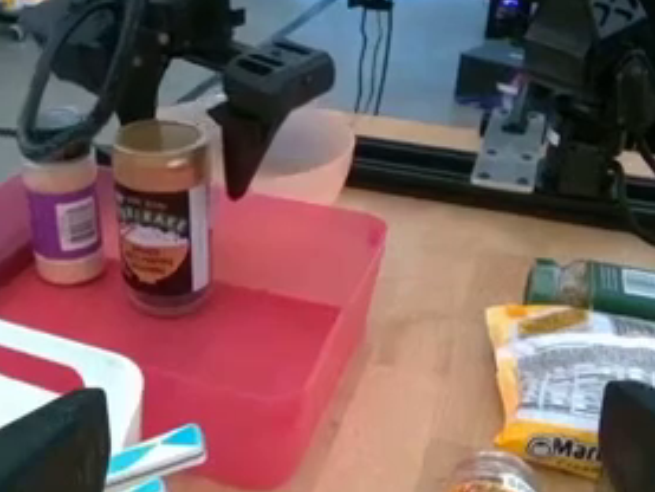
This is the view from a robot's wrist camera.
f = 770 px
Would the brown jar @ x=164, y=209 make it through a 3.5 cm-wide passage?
no
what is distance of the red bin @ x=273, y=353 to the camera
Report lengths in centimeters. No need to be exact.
~46 cm
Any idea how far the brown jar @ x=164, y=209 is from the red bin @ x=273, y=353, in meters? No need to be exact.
~0.11 m
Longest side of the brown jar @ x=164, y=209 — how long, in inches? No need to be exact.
~5 in
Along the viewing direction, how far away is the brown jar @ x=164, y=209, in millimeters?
~452 mm
